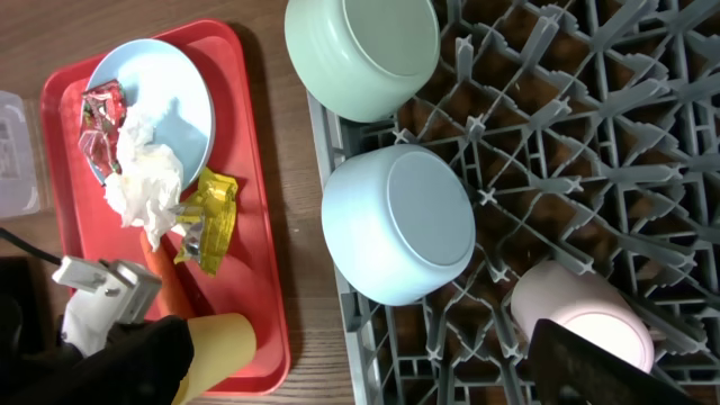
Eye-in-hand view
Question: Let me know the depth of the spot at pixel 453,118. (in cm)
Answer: Its depth is about 32 cm.

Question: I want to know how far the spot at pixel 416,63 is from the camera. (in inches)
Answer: Maybe 10 in.

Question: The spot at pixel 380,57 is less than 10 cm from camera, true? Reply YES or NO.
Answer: NO

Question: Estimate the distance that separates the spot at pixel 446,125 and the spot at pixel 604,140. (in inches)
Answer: roughly 5 in

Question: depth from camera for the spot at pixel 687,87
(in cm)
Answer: It's 27 cm away.

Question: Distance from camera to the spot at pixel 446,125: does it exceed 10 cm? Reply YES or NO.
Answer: YES

